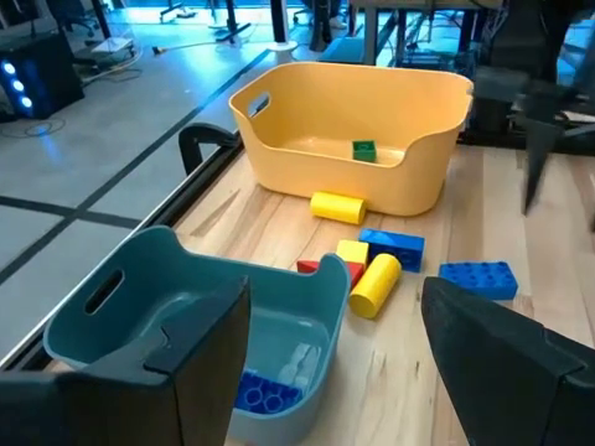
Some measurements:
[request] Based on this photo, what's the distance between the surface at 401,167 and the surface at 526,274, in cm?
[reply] ~16.6cm
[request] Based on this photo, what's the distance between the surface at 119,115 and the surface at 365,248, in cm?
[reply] ~321.2cm
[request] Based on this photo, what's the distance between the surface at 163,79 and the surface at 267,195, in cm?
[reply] ~362.4cm
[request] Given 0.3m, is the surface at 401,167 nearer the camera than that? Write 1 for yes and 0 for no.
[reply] 0
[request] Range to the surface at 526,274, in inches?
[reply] 15.8in.
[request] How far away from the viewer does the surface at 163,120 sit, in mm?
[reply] It's roughly 2990mm from the lens.
